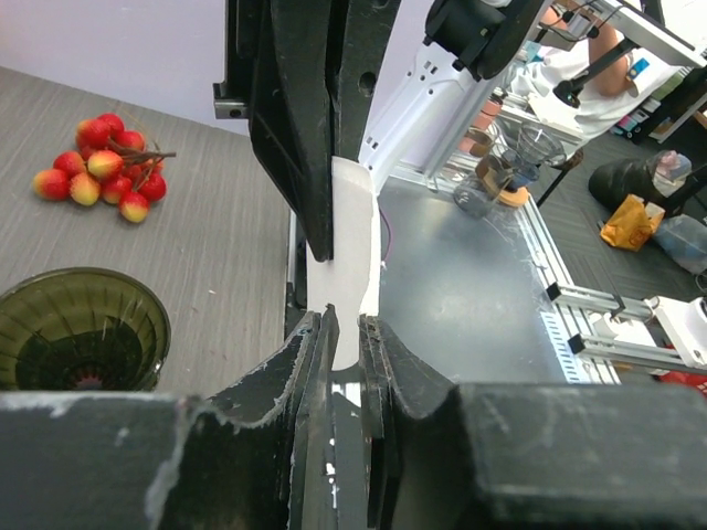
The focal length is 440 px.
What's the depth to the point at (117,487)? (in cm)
The camera is separated from the point at (117,487) by 3.0 cm.
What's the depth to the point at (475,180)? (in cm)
The camera is separated from the point at (475,180) by 87.7 cm.
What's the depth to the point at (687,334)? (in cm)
The camera is separated from the point at (687,334) by 83.3 cm.
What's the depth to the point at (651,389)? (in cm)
The camera is separated from the point at (651,389) by 3.5 cm.
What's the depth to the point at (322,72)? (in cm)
The camera is separated from the point at (322,72) by 17.4 cm.
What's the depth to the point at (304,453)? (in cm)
The camera is separated from the point at (304,453) by 7.5 cm.
